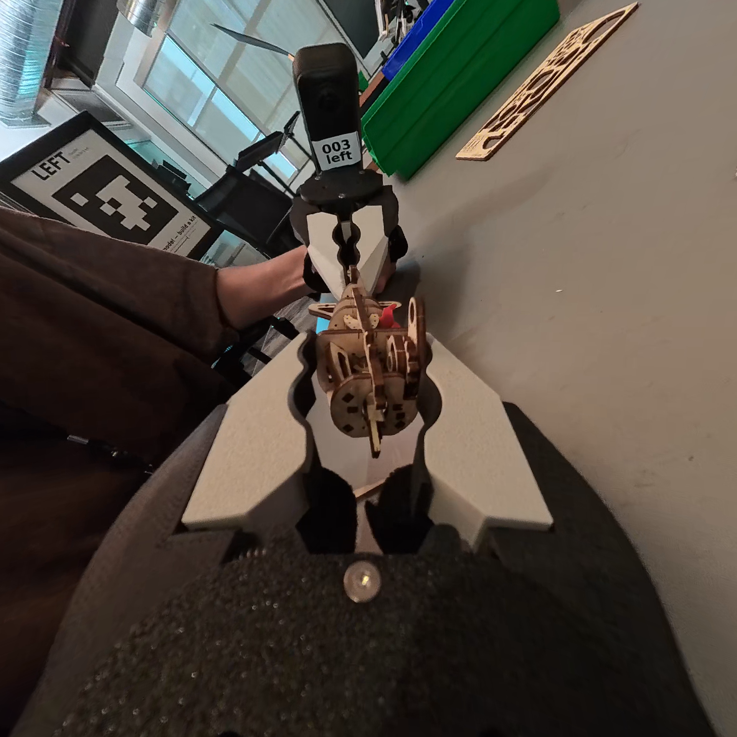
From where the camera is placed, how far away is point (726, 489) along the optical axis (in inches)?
3.56

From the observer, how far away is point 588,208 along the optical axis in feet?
0.62

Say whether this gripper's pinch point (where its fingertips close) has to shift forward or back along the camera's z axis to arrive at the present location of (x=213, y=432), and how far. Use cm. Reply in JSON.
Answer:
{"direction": "back", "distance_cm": 6.9}

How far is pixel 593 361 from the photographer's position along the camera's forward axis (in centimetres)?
13.8

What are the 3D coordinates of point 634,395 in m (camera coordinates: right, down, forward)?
(0.103, 0.011, 0.120)

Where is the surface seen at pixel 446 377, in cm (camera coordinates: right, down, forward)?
(2.6, 0.3, 10.2)

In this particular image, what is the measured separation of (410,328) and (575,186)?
0.610 ft

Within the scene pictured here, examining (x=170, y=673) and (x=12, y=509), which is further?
(x=12, y=509)

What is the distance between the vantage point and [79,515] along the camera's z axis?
0.27 m

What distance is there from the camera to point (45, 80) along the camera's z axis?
3043 mm

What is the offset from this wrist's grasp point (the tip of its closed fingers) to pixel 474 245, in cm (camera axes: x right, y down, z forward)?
(9.0, -8.9, 10.8)

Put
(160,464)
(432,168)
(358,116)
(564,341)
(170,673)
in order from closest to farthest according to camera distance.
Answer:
(170,673) → (564,341) → (358,116) → (160,464) → (432,168)

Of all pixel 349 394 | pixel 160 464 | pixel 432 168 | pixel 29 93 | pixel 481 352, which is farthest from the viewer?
pixel 29 93

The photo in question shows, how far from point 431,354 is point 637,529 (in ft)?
0.28

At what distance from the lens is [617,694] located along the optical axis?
0.04 meters

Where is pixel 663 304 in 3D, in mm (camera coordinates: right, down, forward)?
(124, -27, 129)

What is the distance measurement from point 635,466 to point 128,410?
1.428 feet

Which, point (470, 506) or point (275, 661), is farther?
point (470, 506)

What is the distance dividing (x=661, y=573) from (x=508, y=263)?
183mm

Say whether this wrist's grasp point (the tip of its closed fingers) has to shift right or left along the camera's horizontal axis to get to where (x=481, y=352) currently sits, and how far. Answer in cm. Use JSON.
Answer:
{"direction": "right", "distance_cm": 7.0}

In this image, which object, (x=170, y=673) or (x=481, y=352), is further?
(x=481, y=352)

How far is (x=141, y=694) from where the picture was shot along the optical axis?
39mm

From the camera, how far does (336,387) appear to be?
12.3cm

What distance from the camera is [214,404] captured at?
433mm

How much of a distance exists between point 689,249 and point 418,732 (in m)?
0.19

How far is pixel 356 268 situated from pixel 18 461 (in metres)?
0.33

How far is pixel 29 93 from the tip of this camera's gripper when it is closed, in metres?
4.47
